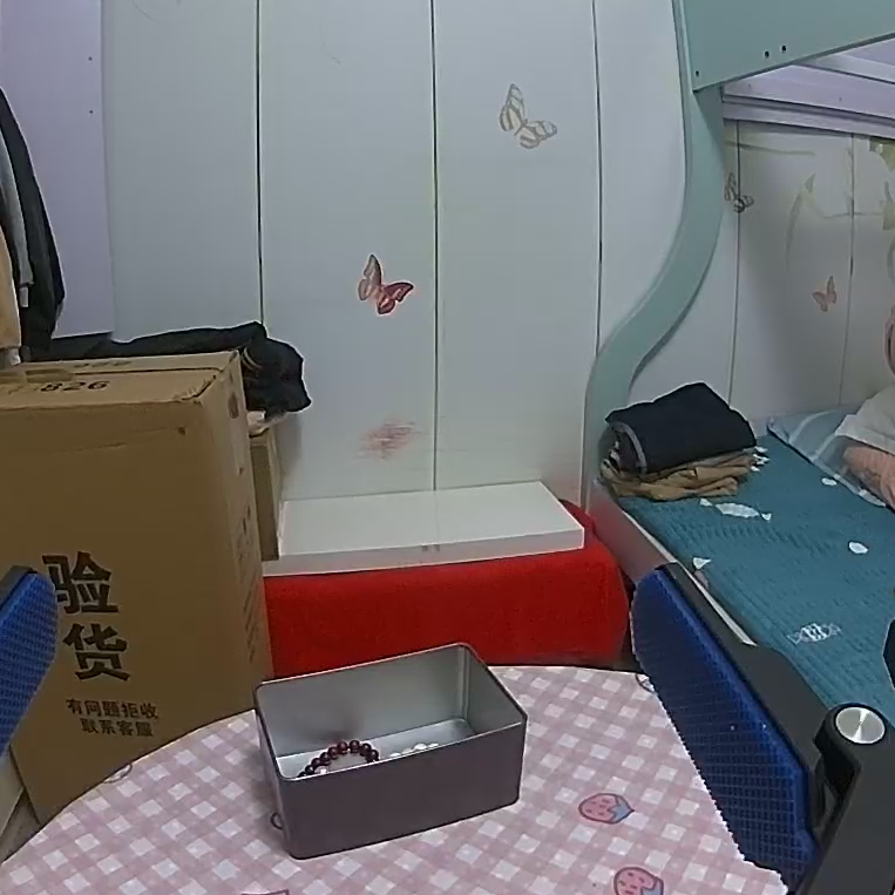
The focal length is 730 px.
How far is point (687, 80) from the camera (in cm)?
157.1
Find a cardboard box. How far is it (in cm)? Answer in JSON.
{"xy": [272, 497], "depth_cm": 143.1}
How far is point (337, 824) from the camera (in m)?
0.345
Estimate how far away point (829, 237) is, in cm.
167.6
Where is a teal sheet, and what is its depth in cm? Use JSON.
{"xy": [813, 567], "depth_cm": 111.5}
